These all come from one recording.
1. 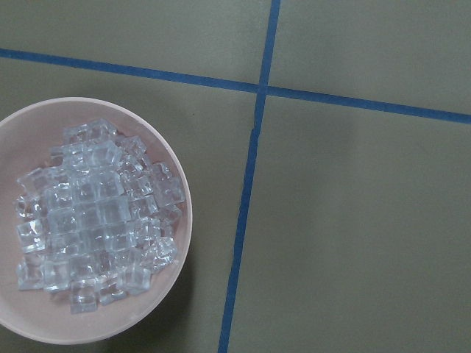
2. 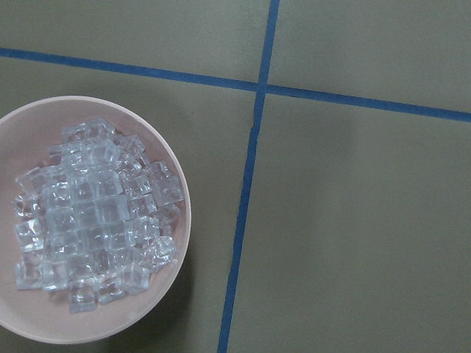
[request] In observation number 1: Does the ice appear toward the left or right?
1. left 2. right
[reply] 1
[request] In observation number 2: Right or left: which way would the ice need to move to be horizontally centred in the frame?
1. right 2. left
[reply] 1
